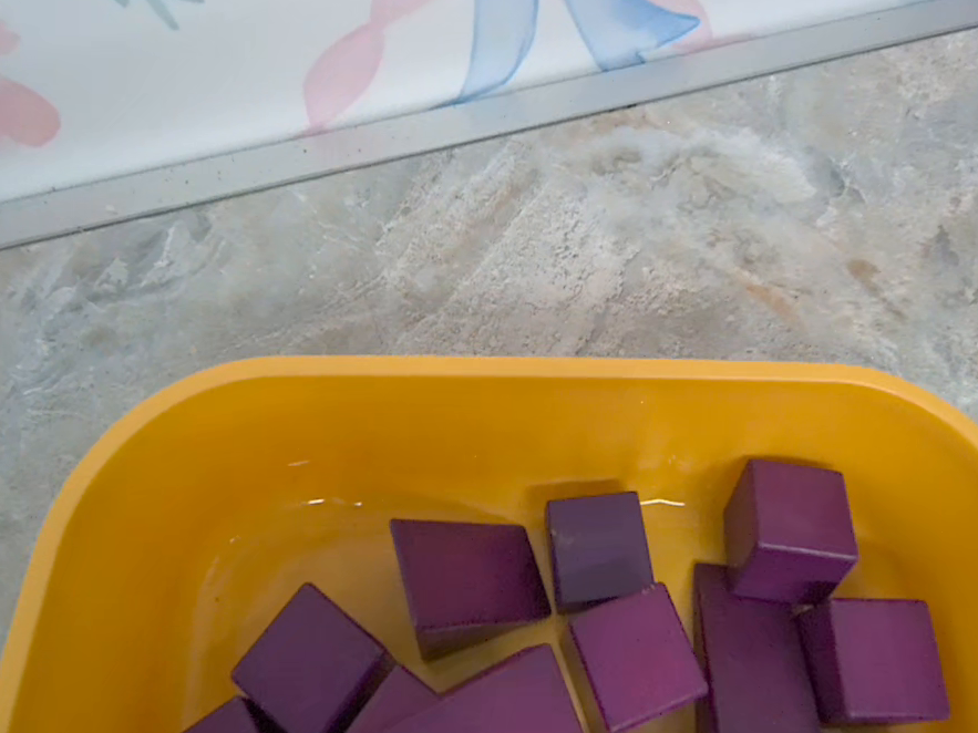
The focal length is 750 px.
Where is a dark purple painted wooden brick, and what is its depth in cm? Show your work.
Pixel: (791, 546)
Endpoints: (784, 601), (798, 464)
Span in pixels = sqrt((798 - 784)^2 + (601 - 464)^2) = 138 px
Actual span: about 3.9 cm
Depth = focal length * actual span / span in pixels = 750 * 3.9 / 138 = 21.2 cm
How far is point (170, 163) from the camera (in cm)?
31.9
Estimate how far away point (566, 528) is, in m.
0.227
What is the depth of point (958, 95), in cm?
34.3
